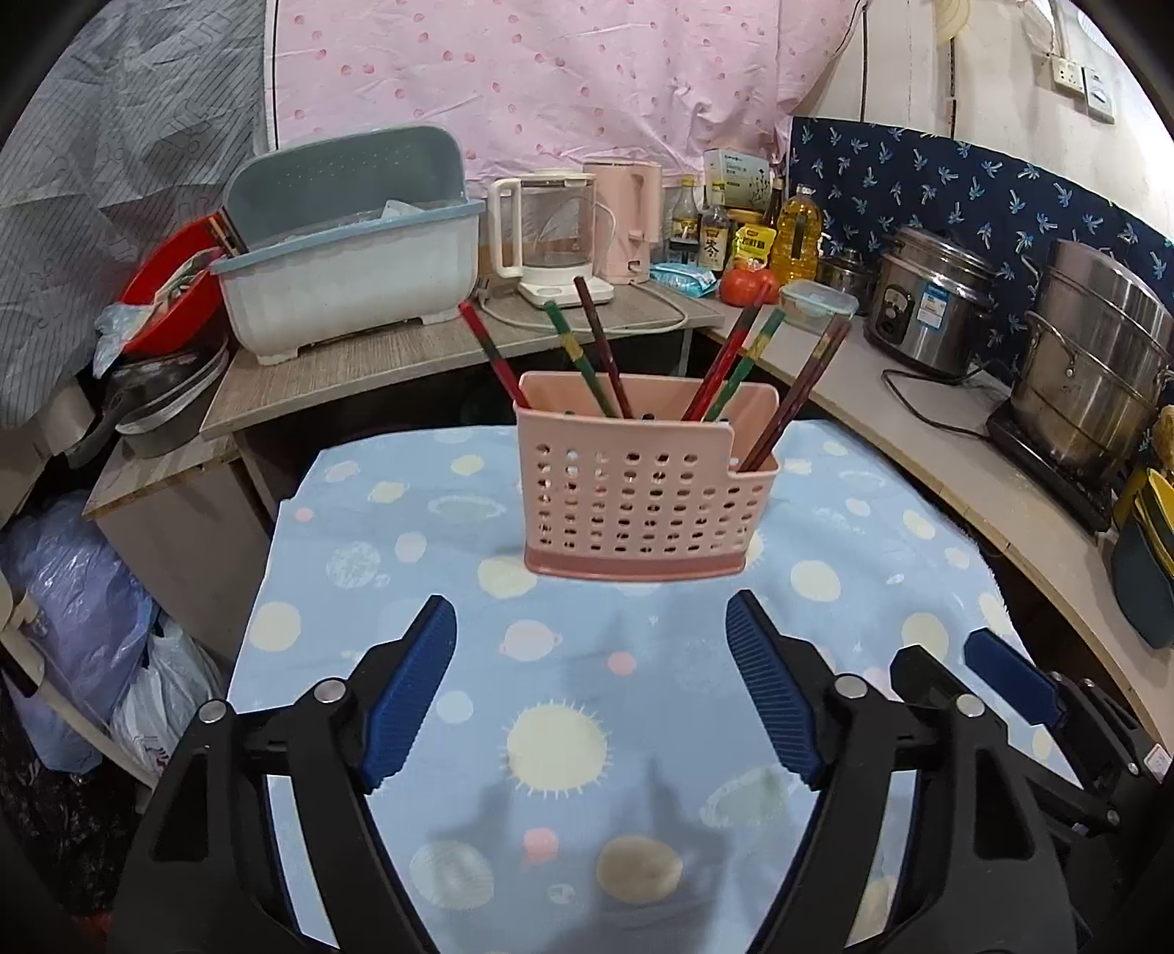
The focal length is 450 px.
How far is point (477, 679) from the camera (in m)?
0.276
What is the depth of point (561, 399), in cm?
32.4
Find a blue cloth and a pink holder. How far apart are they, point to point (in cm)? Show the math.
Blue cloth: pixel (593, 789), depth ≈ 22.1 cm
Pink holder: pixel (642, 501), depth ≈ 30.4 cm
Offset across the image ≈ 17.2 cm
Depth offset = 30.4 - 22.1 = 8.3 cm
Distance = √(offset across the image² + depth offset²) = √(17.2² + 8.3²) = 19.1 cm
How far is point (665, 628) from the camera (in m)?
0.317
